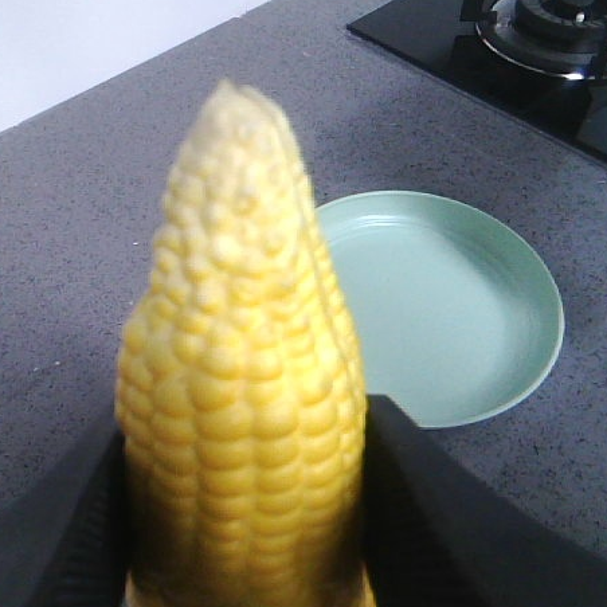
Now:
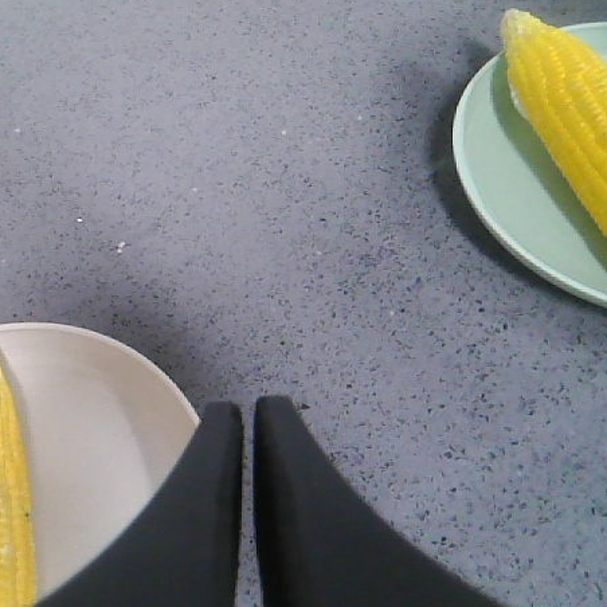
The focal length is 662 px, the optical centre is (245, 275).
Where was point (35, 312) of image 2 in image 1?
out of view
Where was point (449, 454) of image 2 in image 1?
hidden
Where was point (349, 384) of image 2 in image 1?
hidden
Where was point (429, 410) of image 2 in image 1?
hidden
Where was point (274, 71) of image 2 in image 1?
[119, 251]
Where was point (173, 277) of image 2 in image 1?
[41, 446]
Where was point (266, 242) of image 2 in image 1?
hidden
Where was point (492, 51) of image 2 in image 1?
hidden
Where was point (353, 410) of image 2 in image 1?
hidden
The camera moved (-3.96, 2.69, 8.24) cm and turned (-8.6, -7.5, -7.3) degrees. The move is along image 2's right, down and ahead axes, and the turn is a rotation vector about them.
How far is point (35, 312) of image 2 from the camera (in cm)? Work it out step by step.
Same point in image 1: out of view, so can't triangulate
Depth ≈ 33.5 cm
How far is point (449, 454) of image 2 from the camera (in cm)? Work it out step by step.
Same point in image 1: hidden, so can't triangulate
Depth ≈ 28.0 cm
